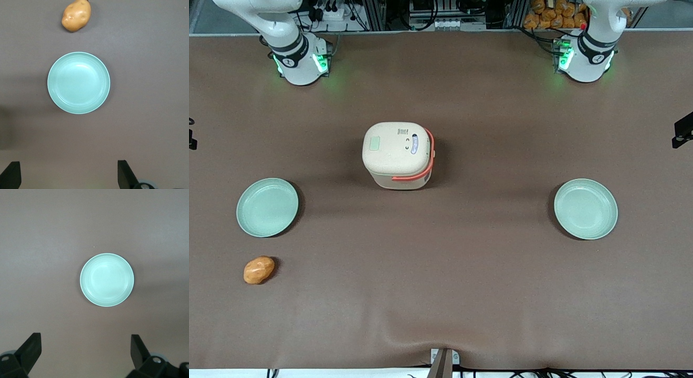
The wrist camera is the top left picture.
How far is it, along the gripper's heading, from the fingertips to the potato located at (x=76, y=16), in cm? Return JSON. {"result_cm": 32.8}
